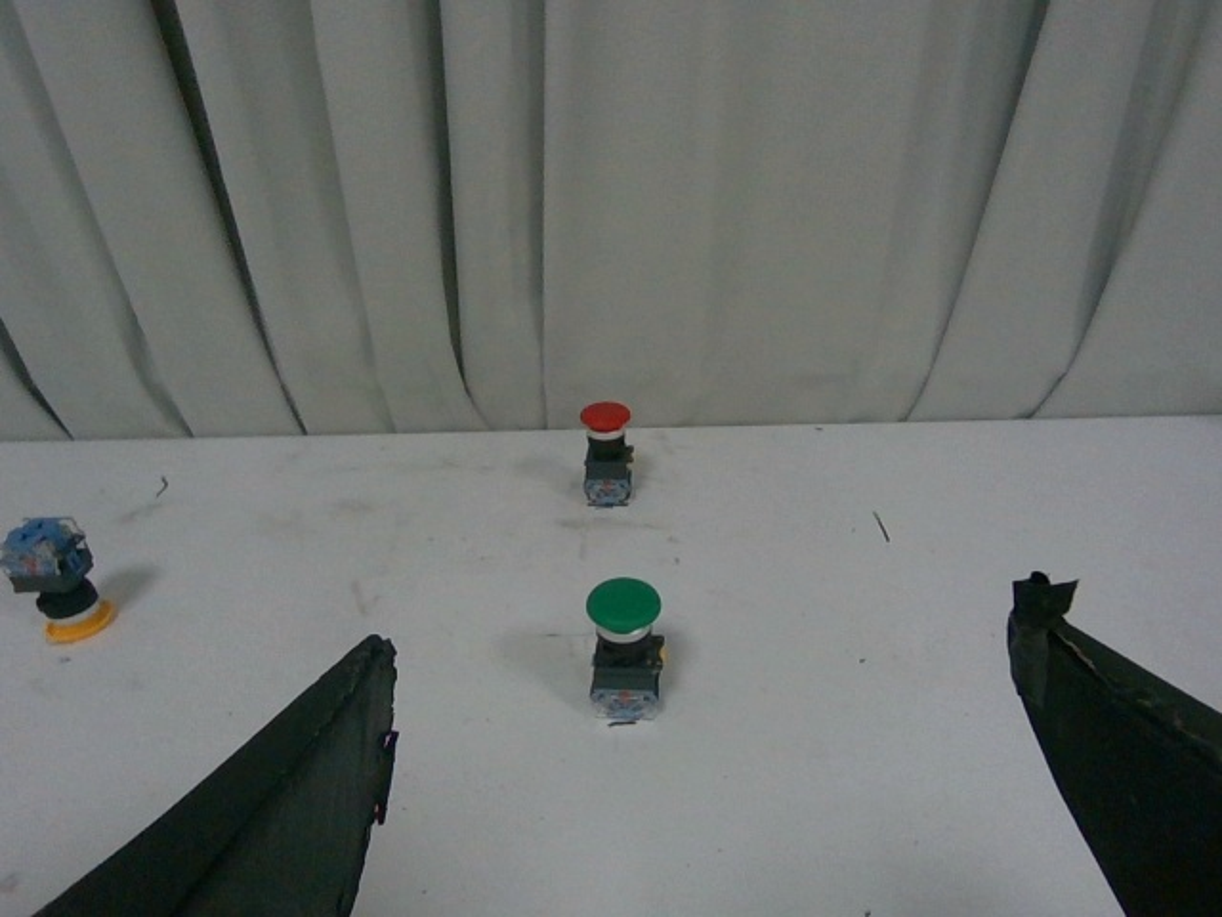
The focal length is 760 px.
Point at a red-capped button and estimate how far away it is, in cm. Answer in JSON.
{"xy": [604, 415], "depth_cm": 57.0}
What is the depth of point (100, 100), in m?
0.527
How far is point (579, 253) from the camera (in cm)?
58.9
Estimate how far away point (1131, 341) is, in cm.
63.1
